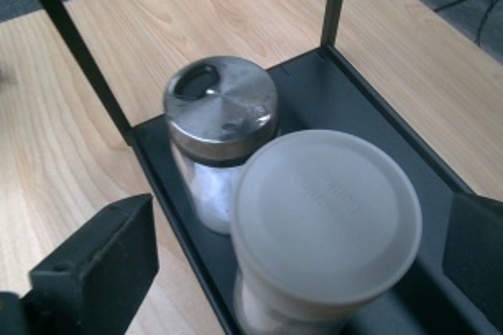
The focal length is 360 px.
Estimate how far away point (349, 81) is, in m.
0.310
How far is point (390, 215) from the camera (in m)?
0.102
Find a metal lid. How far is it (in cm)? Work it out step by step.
Position in the image: (221, 97)
Edges: (165, 110), (275, 110)
Size in pixels = 275 − 165 = 110 px
Physical size ≈ 4.9 cm
Distance from the camera = focal length × physical size / size in pixels = 360 × 4.9 / 110 = 16.0 cm
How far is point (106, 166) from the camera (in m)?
0.280
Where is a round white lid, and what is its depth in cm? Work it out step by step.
Position in the image: (327, 211)
Edges: (236, 198), (418, 244)
Size in pixels = √((418 − 236)² + (244 − 198)²) = 188 px
Physical size ≈ 5.2 cm
Distance from the camera = focal length × physical size / size in pixels = 360 × 5.2 / 188 = 10.0 cm
